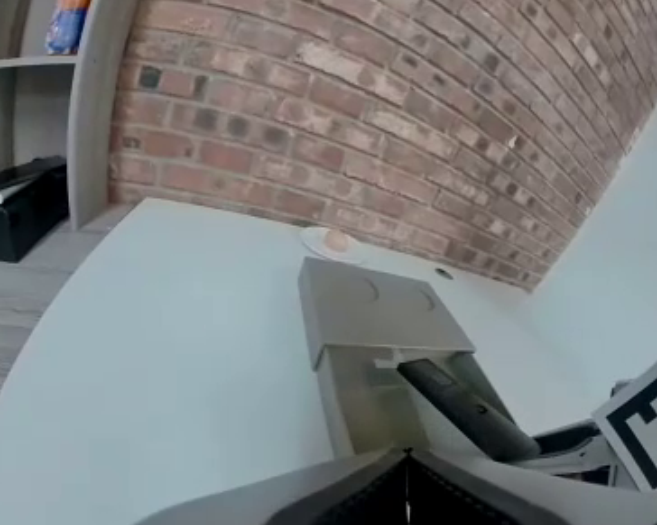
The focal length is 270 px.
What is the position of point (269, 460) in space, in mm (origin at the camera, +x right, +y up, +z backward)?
(-60, -166, -202)

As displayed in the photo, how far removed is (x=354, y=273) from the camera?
42.7cm

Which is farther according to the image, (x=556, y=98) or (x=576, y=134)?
(x=576, y=134)

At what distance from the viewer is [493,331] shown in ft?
1.75

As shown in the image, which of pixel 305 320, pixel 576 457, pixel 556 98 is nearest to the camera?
pixel 576 457

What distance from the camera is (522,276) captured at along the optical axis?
2.836 ft

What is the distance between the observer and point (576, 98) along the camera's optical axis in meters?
0.53

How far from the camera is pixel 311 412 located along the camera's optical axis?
25.8 centimetres

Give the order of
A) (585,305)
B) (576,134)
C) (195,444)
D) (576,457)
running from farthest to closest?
(585,305) → (576,134) → (195,444) → (576,457)

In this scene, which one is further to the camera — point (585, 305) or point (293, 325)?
point (585, 305)

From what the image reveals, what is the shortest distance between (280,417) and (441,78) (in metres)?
0.67

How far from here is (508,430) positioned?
0.565ft

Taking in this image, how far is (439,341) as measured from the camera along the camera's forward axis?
1.118 feet

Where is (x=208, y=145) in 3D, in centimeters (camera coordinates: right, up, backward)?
(-23.9, 23.2, -54.2)

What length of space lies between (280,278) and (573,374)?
2.480ft

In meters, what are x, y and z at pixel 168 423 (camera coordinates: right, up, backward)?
(-0.148, -0.130, -0.209)

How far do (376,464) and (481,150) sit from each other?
2.403 ft

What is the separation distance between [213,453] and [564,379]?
2.358 feet

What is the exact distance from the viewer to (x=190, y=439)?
202 millimetres

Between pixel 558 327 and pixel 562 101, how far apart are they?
0.78 meters

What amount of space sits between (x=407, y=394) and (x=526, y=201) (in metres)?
0.74

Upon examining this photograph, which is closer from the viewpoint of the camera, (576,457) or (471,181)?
(576,457)

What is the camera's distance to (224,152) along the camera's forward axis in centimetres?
55.4
